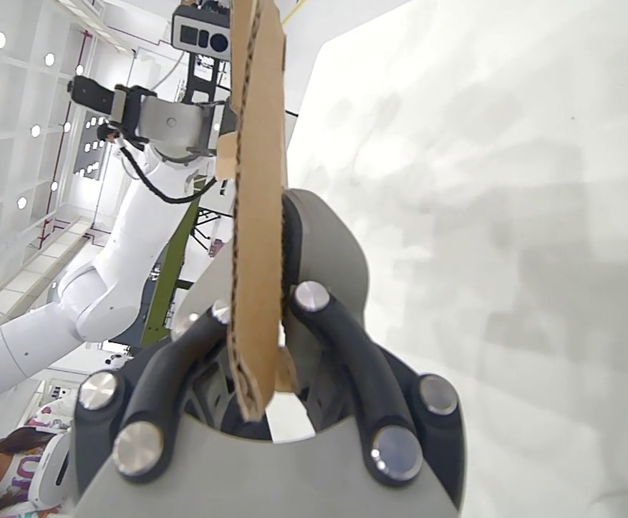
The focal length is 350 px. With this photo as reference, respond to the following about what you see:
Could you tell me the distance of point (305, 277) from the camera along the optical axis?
3.83 inches

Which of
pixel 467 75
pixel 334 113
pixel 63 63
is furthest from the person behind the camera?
pixel 63 63

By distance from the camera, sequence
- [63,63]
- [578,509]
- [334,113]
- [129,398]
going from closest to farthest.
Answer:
[129,398], [578,509], [334,113], [63,63]

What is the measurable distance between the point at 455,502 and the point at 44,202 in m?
7.902

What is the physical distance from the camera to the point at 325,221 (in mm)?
105

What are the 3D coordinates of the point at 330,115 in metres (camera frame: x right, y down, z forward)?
(0.024, -0.226, 0.514)

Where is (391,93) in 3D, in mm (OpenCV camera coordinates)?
(88, -190, 374)

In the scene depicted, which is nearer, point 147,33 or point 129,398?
point 129,398

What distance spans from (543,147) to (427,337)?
0.511 feet

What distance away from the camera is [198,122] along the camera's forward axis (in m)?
0.286

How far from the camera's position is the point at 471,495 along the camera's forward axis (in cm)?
22.3

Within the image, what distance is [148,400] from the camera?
66 mm

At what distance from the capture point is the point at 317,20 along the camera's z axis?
7.979ft

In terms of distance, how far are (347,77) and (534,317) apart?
0.418 meters

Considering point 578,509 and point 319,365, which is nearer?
point 319,365

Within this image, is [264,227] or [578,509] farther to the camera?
[578,509]

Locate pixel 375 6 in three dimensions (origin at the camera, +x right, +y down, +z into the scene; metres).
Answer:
(0.342, -1.371, 1.688)

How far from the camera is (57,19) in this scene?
463.2cm

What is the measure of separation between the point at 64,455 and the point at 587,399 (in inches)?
40.75

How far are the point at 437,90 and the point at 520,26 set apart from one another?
83mm

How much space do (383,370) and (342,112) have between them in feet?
1.540

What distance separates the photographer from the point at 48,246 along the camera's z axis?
229.53 inches

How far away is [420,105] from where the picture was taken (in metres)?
0.324
